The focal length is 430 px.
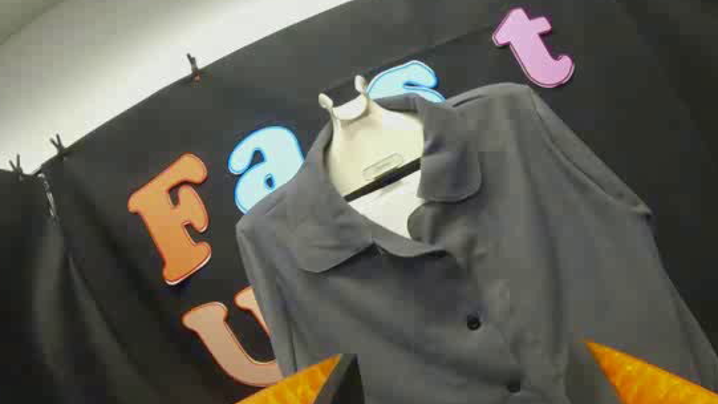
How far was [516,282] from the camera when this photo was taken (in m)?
0.424

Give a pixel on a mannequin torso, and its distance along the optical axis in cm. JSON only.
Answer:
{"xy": [370, 149], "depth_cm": 50.0}

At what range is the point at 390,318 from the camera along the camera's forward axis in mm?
441

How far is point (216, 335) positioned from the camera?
1152 millimetres

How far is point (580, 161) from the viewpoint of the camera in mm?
432

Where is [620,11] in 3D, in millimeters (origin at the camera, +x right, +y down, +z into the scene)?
(813, -714, 1089)

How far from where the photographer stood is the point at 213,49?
129.4 centimetres

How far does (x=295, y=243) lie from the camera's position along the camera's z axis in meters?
0.477

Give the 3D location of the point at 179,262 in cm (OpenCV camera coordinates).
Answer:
(-52.7, 20.0, 118.0)

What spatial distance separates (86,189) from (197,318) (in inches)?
24.08

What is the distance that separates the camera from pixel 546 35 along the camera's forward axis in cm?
112.4

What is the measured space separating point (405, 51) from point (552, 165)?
84.6 centimetres

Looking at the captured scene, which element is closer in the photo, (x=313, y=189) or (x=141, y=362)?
(x=313, y=189)

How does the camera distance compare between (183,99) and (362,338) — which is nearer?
(362,338)

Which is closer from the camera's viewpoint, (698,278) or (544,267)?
(544,267)

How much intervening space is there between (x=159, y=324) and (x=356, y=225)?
1.029m

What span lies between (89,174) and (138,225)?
297 millimetres

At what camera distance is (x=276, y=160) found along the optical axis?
1.159 metres
